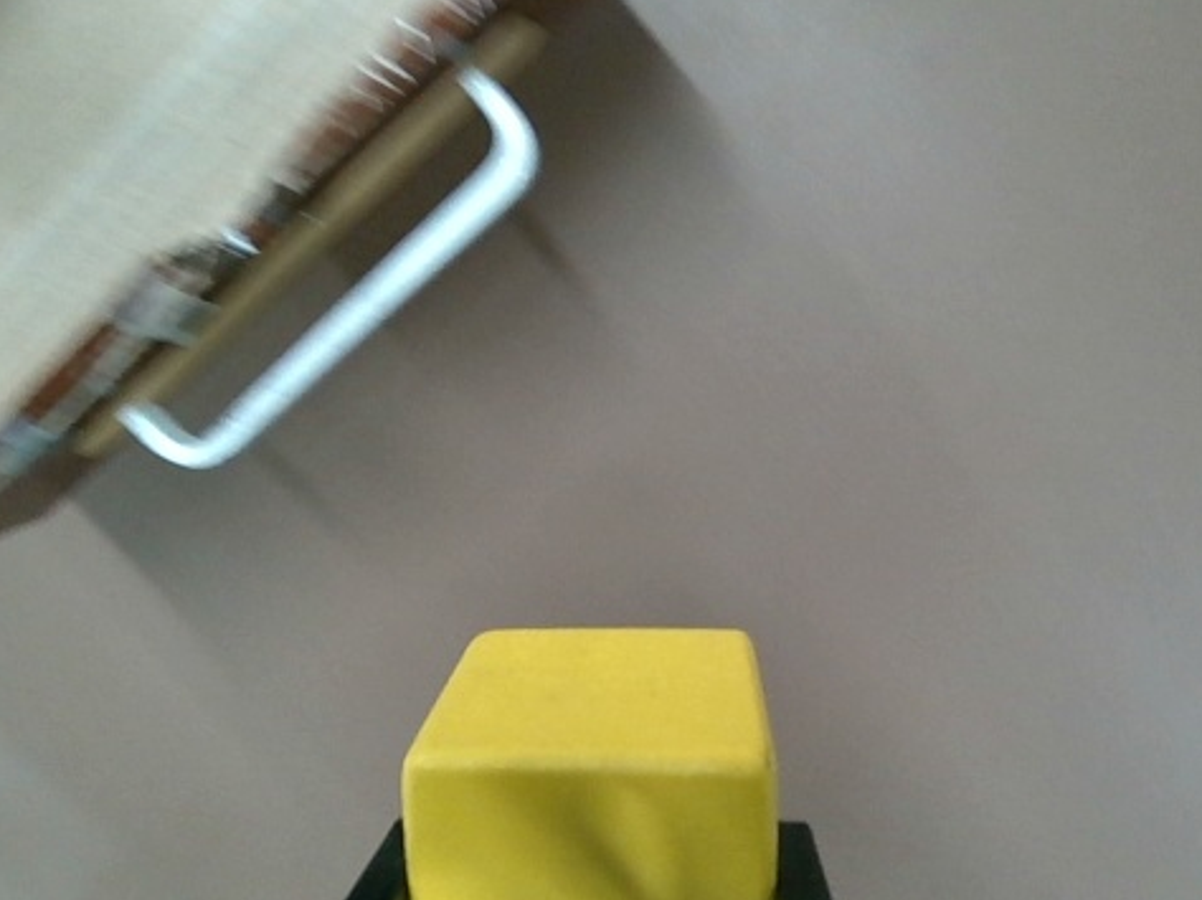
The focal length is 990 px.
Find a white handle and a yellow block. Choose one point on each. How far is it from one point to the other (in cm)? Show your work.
White handle: at (495, 186), depth ≈ 30.5 cm
Yellow block: at (592, 817), depth ≈ 13.1 cm
Offset across the image ≈ 15.0 cm
Depth offset = 30.5 - 13.1 = 17.4 cm
Distance = √(offset across the image² + depth offset²) = √(15.0² + 17.4²) = 23.0 cm
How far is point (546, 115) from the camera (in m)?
0.435
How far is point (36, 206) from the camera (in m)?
0.341
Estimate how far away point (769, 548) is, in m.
0.474
